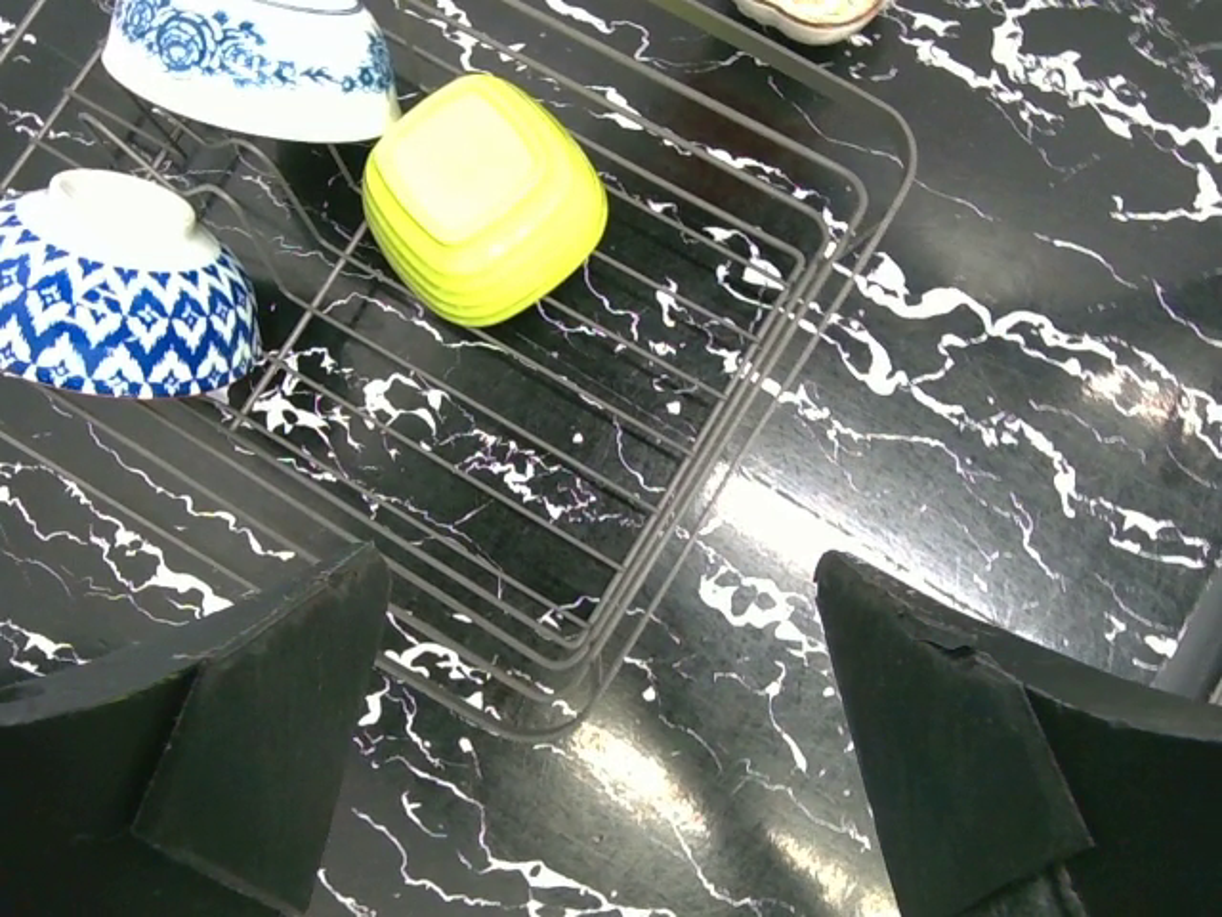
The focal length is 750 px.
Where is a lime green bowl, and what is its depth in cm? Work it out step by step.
Pixel: (485, 201)
Edge pixels: (405, 117), (556, 285)
Size in the image = sqrt((556 - 405)^2 + (285 - 117)^2) = 226 px
Real size ≈ 9.4 cm
Distance = focal length * real size / size in the image = 750 * 9.4 / 226 = 31.2 cm
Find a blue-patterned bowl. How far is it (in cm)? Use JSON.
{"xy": [125, 300], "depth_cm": 27.5}
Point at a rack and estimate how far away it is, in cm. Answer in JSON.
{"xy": [531, 467], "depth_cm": 36.3}
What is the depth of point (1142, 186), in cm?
36.4
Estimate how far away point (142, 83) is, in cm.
28.0
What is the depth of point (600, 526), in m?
0.359
